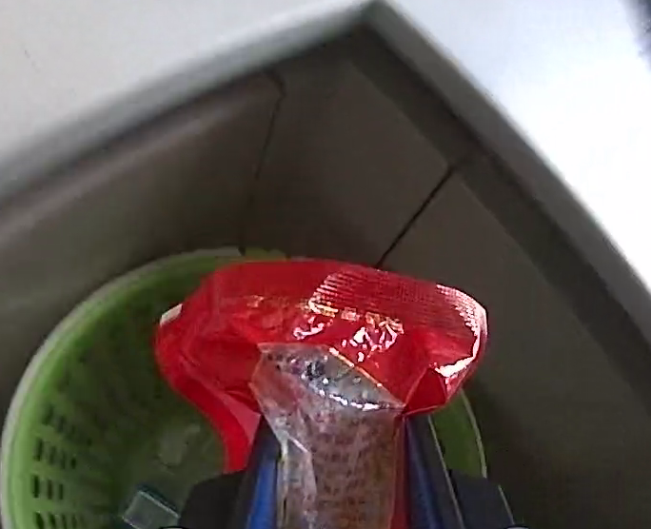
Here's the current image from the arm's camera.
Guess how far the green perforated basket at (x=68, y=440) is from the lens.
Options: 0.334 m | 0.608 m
0.334 m
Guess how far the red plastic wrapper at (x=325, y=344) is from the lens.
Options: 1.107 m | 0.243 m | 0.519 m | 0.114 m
0.114 m
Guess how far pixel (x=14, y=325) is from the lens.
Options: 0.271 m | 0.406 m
0.271 m
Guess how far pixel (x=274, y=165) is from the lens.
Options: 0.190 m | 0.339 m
0.339 m
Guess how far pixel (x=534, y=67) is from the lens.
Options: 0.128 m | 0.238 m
0.238 m
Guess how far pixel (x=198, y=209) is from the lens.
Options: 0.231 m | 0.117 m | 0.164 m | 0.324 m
0.324 m
